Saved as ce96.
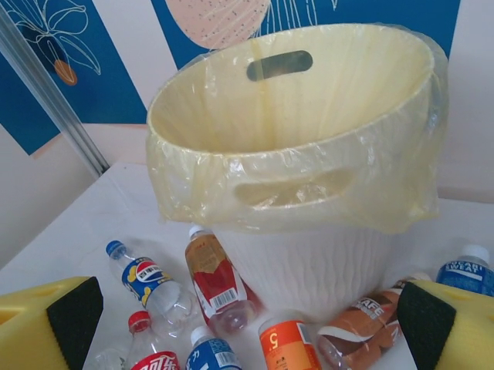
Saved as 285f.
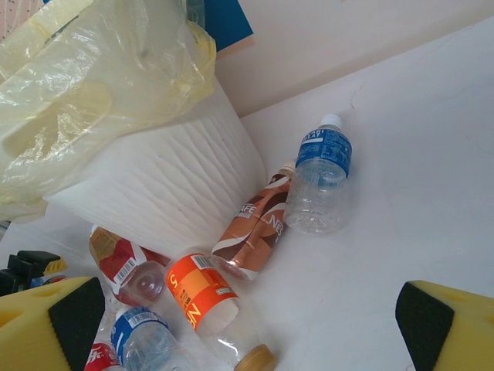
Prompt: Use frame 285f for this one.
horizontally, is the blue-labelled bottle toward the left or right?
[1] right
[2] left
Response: [1]

